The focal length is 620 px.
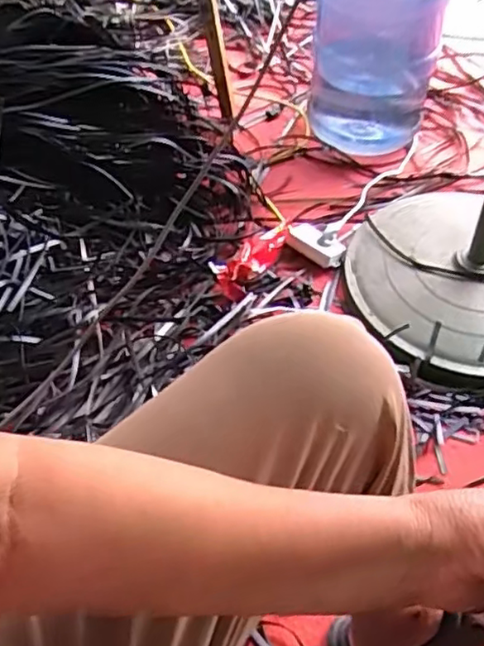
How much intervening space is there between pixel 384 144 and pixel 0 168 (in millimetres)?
784

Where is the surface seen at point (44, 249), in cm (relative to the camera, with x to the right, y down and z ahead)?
(-34.3, -12.6, 108.9)

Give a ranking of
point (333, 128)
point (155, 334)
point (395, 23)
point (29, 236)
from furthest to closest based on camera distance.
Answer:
point (333, 128) → point (395, 23) → point (29, 236) → point (155, 334)

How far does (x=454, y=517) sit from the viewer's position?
321 mm

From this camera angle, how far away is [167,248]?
1094 millimetres

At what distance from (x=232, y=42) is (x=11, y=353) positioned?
1147mm

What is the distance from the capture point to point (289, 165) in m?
1.35

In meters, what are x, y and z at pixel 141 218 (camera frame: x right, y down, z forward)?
(-0.186, -0.192, 1.169)

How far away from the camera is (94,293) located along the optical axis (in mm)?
1071

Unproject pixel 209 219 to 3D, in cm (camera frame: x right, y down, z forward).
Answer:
(-6.3, -20.0, 122.4)

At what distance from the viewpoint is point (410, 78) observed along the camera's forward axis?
1.30 m

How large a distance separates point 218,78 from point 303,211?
1.222 ft

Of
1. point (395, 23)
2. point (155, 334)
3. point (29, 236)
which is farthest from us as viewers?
point (395, 23)

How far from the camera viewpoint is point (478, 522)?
1.038 ft

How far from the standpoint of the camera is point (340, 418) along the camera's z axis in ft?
1.29

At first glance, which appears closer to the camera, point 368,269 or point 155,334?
point 155,334

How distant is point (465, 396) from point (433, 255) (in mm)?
275

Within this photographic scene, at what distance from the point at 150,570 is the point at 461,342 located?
2.642 feet

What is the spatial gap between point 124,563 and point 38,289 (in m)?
0.84

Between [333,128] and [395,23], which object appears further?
[333,128]

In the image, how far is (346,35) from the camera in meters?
1.37

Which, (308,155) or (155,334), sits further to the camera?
(308,155)

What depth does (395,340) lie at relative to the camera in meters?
0.97
